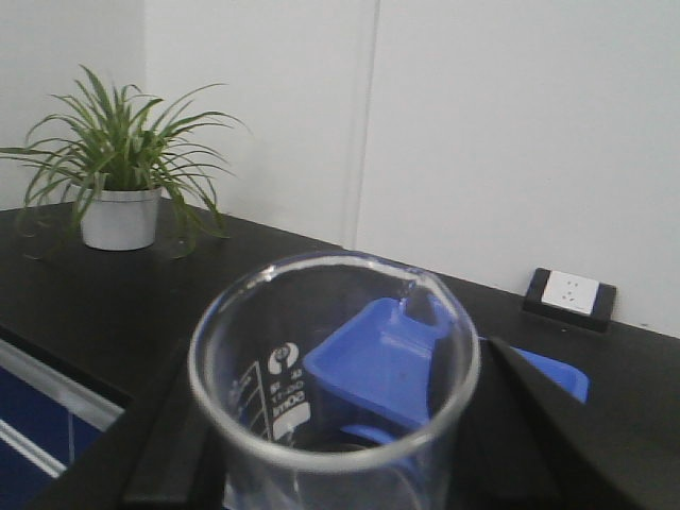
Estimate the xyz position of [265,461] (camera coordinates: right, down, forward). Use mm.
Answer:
(-12, 35, 82)

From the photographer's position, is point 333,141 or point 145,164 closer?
point 145,164

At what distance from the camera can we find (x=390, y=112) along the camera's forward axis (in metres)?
1.206

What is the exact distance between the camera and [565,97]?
1017 millimetres

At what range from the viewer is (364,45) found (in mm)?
1207

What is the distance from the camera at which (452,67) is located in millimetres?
1115

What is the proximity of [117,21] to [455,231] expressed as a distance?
1.096 meters

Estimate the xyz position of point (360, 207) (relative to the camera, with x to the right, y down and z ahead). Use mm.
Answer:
(53, -75, 1295)

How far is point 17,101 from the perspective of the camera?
131.5 centimetres

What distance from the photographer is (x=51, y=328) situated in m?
0.788

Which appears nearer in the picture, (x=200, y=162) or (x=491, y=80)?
(x=491, y=80)

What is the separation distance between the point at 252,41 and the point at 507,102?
0.677 m

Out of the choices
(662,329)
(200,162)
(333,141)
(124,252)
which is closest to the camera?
(662,329)

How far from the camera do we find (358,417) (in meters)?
0.126

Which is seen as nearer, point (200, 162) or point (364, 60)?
point (364, 60)

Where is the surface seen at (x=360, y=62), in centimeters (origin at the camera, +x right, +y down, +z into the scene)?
(4.9, -40.8, 122.1)

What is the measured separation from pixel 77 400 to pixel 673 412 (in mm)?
811

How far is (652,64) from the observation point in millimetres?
936

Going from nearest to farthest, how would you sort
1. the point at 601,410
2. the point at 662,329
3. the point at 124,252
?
the point at 601,410 < the point at 662,329 < the point at 124,252

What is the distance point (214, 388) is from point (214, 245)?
1.167 metres

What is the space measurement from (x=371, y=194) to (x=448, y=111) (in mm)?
269

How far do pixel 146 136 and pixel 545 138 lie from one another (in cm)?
82.3

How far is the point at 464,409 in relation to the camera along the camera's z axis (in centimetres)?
9.2
